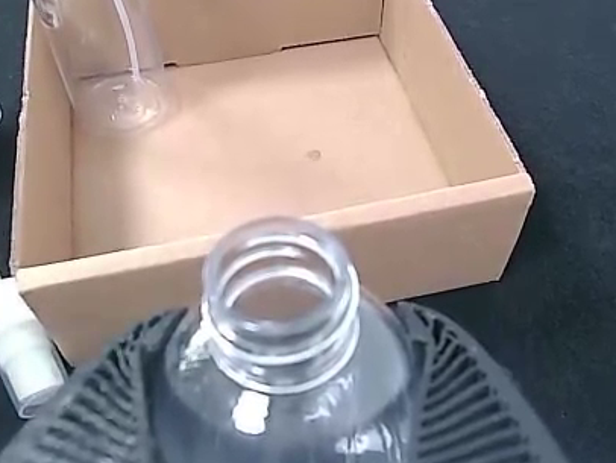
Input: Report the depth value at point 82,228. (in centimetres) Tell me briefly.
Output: It's 25.3 centimeters away.
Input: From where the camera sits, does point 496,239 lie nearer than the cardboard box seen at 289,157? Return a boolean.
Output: True
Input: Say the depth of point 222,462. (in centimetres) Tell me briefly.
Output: Close to 9.9 centimeters.
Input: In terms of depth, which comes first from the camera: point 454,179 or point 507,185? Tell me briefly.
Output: It's point 507,185.
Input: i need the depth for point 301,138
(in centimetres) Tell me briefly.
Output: Around 27.4 centimeters.
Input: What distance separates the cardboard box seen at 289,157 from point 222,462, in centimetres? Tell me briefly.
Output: Somewhere around 18.0 centimeters.
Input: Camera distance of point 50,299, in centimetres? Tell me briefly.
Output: It's 18.8 centimeters away.
